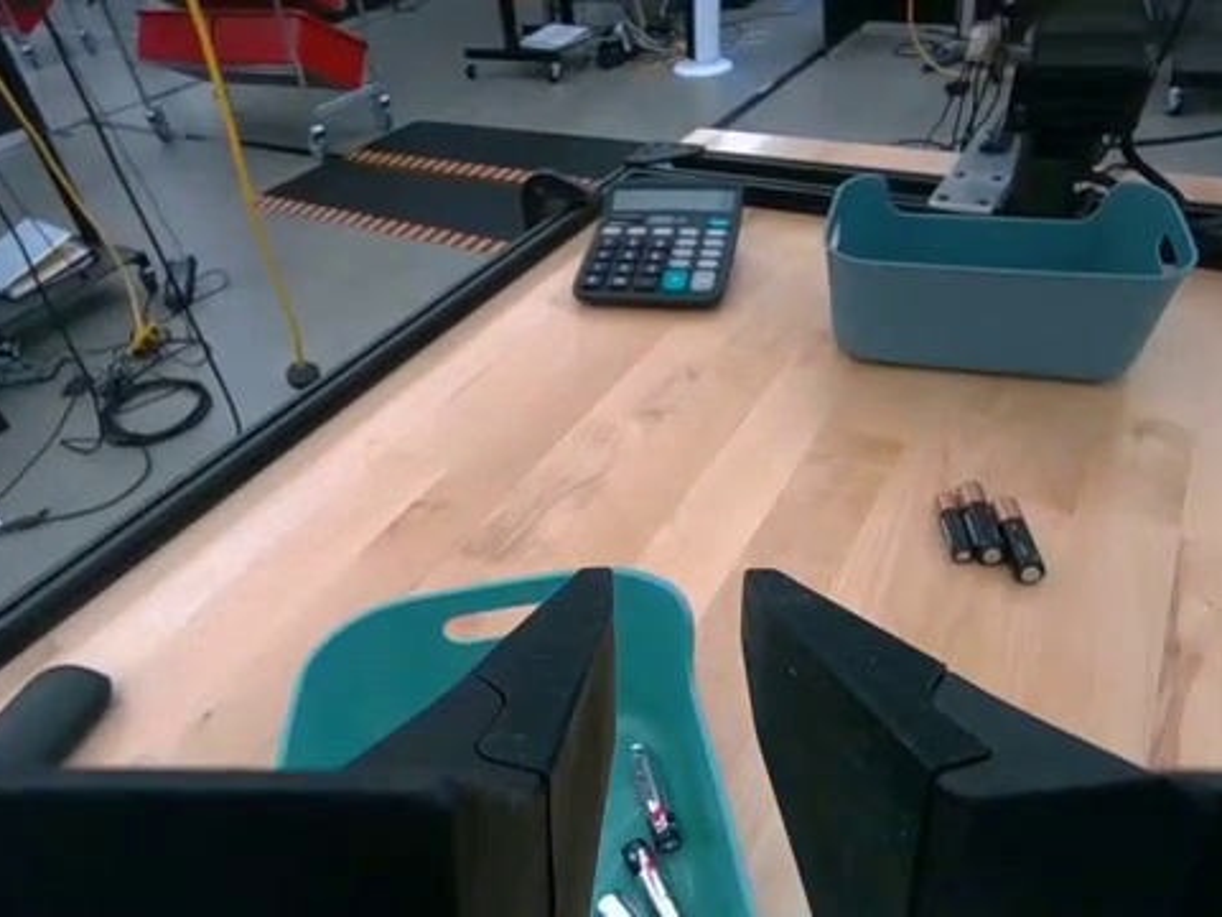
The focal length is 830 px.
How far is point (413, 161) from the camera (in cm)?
363.4
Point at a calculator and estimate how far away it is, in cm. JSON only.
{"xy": [658, 263], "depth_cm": 64.8}
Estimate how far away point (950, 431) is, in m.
0.48
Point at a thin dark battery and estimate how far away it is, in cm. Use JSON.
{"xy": [945, 500], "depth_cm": 43.0}
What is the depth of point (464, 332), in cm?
64.1
